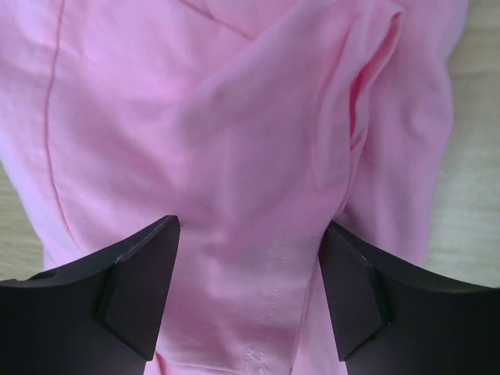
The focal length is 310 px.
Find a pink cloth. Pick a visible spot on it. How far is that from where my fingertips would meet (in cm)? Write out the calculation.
Where the fingertips would meet: pixel (245, 224), depth ≈ 14.9 cm
Pink cloth: pixel (259, 120), depth ≈ 13.2 cm
Ahead = object depth − fingertip depth = 13.2 − 14.9 = -1.7 cm
Right of the fingertips ≈ 0.6 cm
Down from the fingertips ≈ -4.7 cm
Distance = √(ahead² + right² + down²) = √((-1.7)² + 0.6² + (-4.7)²) = 5.0 cm
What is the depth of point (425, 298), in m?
0.06
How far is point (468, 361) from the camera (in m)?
0.05
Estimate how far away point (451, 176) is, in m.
0.13
